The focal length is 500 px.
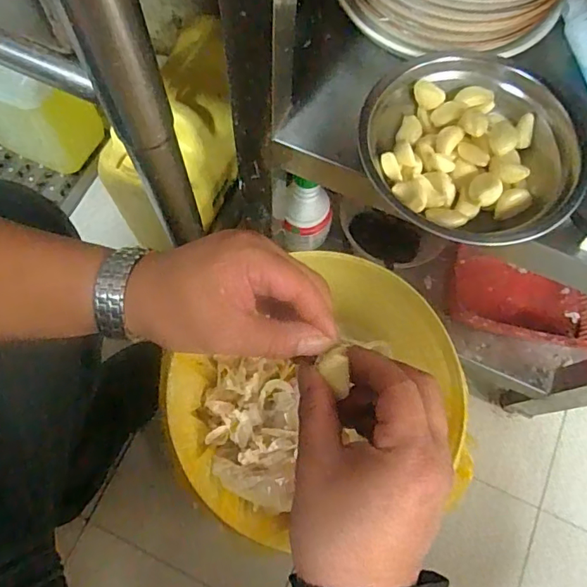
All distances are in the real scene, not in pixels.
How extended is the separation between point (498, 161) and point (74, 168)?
0.771 m

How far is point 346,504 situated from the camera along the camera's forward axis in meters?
0.246

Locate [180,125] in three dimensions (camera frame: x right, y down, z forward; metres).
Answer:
(-0.131, -0.194, 0.572)

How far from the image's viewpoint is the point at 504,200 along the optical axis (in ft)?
1.229

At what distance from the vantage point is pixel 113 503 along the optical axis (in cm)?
75.8

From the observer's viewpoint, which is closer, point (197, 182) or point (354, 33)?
point (354, 33)

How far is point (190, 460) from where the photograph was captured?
482 mm

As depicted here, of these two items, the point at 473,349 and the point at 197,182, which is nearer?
the point at 197,182

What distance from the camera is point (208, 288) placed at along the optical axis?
0.281 m

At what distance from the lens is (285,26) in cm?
32.8

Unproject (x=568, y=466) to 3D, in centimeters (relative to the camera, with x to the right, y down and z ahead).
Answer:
(42.6, 26.8, 80.4)

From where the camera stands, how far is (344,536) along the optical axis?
24.0 cm

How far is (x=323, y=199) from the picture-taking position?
0.605 m

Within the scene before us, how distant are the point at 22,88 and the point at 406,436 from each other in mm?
737

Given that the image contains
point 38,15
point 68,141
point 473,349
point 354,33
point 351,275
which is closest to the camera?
point 38,15

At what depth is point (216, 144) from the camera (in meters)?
0.620

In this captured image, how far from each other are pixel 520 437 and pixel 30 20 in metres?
0.816

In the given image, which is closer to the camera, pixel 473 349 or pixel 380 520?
pixel 380 520

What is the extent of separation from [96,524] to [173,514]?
0.112m

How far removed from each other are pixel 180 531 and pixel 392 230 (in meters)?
0.544

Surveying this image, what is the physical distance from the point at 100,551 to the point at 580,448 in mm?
746

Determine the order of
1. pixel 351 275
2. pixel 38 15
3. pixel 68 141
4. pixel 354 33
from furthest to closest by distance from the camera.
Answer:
1. pixel 68 141
2. pixel 351 275
3. pixel 354 33
4. pixel 38 15

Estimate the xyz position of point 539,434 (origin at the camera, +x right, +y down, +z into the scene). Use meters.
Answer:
(0.378, 0.217, 0.797)
